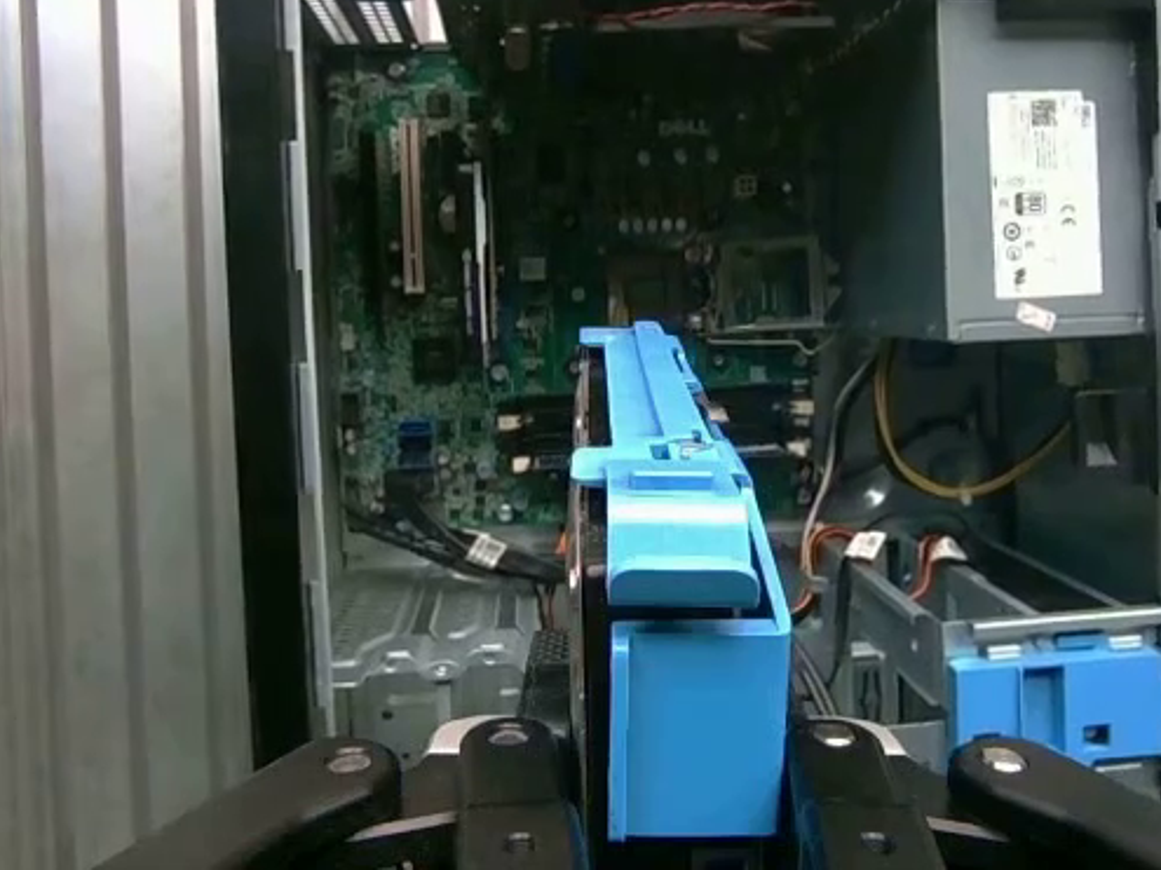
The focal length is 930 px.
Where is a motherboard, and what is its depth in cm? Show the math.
Location: (538, 188)
Edges: (334, 294), (831, 278)
Apparent size = sqrt((831 - 334)**2 + (294 - 278)**2) = 497 px
Physical size ~ 24.8 cm
Distance from the camera = focal length * physical size / apparent size = 930 * 24.8 / 497 = 46.4 cm
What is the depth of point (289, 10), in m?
0.32
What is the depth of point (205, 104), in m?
0.48
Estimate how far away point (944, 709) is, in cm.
34.8
